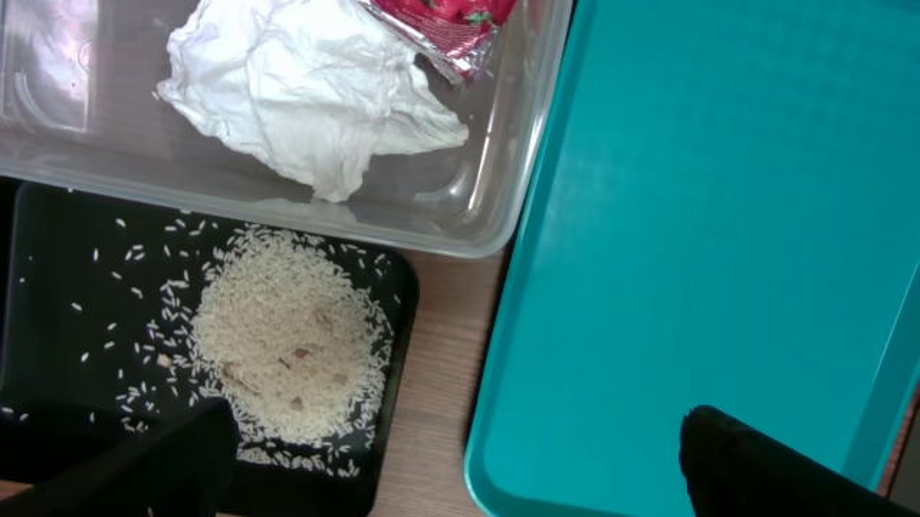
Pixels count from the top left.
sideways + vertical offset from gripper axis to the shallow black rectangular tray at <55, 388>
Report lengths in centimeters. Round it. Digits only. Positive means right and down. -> (-27, 14)
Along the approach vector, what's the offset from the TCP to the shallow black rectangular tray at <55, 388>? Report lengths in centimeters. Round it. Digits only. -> 17
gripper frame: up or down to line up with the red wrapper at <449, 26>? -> up
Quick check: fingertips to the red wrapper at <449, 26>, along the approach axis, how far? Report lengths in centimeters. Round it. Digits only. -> 22
